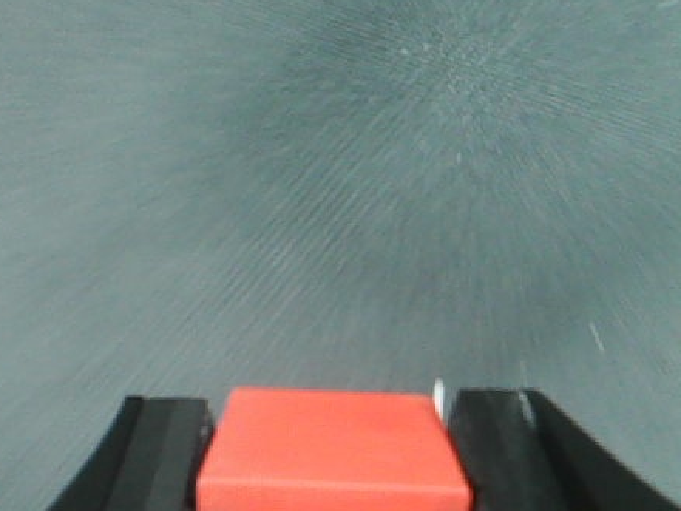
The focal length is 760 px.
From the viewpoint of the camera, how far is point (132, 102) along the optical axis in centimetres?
19.7

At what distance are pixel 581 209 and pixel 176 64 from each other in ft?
0.358

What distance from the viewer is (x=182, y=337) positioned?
190 millimetres

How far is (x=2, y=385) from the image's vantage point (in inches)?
7.50

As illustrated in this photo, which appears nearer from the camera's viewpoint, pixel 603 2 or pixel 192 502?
pixel 192 502

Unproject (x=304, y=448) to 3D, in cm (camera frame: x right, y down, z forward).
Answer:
(-0.5, 2.6, 10.2)

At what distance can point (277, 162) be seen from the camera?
194 mm

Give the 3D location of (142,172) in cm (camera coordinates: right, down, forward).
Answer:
(-5.1, -2.2, 19.5)

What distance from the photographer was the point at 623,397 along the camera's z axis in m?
0.185

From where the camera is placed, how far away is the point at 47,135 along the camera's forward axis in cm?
19.7

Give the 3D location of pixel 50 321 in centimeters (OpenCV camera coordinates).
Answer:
(-7.3, 1.7, 19.2)

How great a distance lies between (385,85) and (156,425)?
4.71 inches

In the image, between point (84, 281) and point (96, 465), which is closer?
point (96, 465)

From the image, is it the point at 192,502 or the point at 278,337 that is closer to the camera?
the point at 192,502

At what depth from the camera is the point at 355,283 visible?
19.0 cm

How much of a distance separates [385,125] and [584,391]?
0.081 meters

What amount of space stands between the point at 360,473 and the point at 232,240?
0.345ft

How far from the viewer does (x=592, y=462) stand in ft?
0.300

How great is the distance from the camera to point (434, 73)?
19.5 cm

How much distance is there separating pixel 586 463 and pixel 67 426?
0.138m
